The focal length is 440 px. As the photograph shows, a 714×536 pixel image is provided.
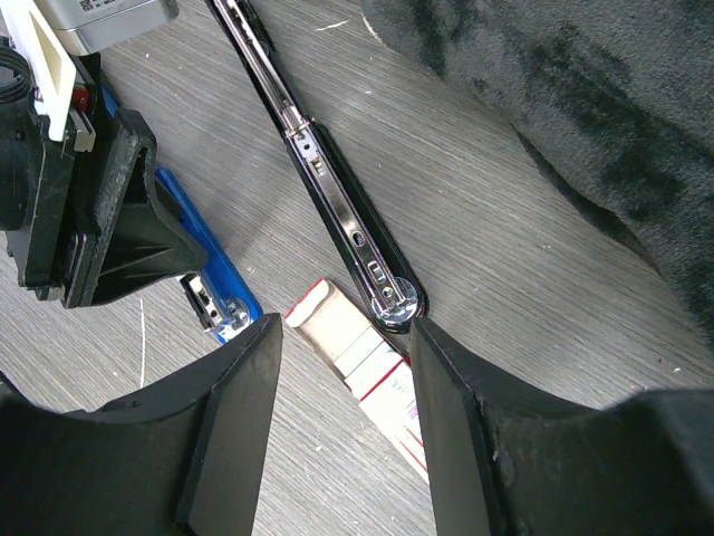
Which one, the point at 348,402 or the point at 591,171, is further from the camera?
the point at 348,402

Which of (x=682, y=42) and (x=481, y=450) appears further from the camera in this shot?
(x=682, y=42)

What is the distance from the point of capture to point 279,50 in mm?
324

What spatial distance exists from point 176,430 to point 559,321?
24.0 cm

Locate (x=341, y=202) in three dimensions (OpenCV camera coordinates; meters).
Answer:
(-0.006, -0.043, 0.269)

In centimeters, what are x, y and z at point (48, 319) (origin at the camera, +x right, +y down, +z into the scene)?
(-24.8, 3.8, 35.5)

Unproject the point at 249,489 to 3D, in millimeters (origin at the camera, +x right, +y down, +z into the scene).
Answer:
(-25, 52, 105)

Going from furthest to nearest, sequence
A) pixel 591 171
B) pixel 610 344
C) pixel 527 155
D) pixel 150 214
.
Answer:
1. pixel 527 155
2. pixel 610 344
3. pixel 150 214
4. pixel 591 171

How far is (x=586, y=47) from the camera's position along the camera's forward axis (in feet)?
0.473

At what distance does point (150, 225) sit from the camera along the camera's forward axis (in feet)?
0.738

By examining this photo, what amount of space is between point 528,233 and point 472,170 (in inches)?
2.08

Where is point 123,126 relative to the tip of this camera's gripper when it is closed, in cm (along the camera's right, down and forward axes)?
(-8.8, -7.6, 2.2)

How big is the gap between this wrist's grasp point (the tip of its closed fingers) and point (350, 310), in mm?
135

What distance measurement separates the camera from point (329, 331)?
288mm

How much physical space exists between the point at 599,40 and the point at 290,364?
239 mm

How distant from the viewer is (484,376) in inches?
3.58

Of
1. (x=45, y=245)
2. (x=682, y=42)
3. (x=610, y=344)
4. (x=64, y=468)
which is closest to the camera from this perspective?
(x=64, y=468)

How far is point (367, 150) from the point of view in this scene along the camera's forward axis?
0.297m

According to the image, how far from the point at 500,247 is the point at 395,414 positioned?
0.120m

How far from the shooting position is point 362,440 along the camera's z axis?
27.5 cm

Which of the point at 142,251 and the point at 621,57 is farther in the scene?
the point at 142,251

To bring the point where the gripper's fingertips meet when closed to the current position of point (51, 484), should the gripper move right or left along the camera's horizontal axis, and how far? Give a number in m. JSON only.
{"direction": "left", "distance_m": 0.027}

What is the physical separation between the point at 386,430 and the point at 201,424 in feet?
0.686

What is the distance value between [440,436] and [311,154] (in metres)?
0.215

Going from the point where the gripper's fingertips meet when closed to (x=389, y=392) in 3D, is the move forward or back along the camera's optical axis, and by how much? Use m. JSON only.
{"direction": "forward", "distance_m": 0.116}

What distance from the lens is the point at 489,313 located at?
0.264 meters

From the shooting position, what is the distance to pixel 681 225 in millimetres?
142
